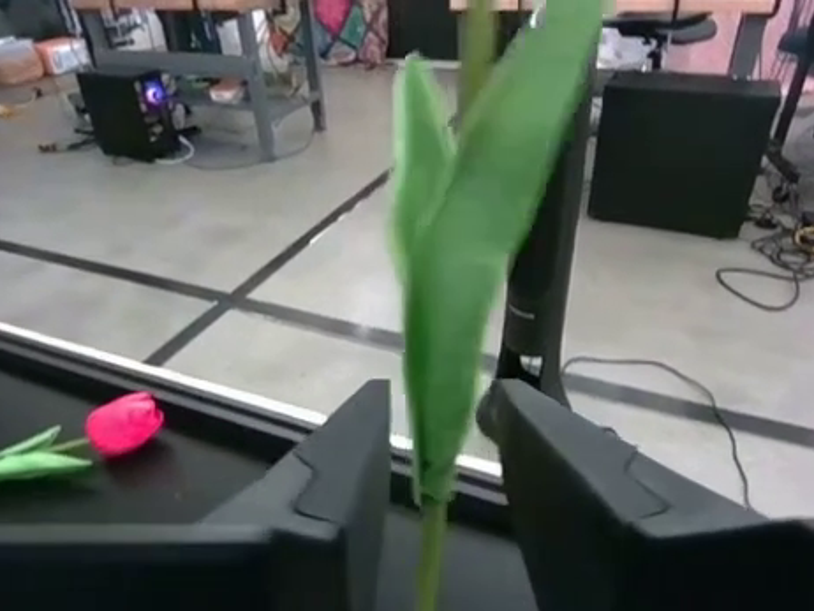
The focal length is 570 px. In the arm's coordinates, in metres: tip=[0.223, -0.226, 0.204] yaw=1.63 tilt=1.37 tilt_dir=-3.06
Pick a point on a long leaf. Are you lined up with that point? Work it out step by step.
Long leaf: pixel (458, 265)
Where the gripper would land if lowered straight down: (458, 407)
Error right in the picture: about 0.001 m
Error up in the picture: about -0.005 m (measured in the arm's xy plane; from this camera angle, the point appears above the landing spot)
Picture right, in the arm's axes = (cos(yaw), sin(yaw)) = (cos(1.63), sin(1.63)) = (-0.059, 0.998)
Picture up, in the arm's axes = (-sin(yaw), cos(yaw)) = (-0.998, -0.059)
Move = error right * picture right + error up * picture up = 0.001 * (-0.059, 0.998) + (-0.005) * (-0.998, -0.059) = (0.005, 0.001) m
New position = tip + move = (0.223, -0.226) + (0.005, 0.001) = (0.228, -0.225) m
Distance to move = sqrt(0.005^2 + 0.001^2) = 0.005 m
Lined up (within 0.02 m)? 0.005 < 0.02, so yes
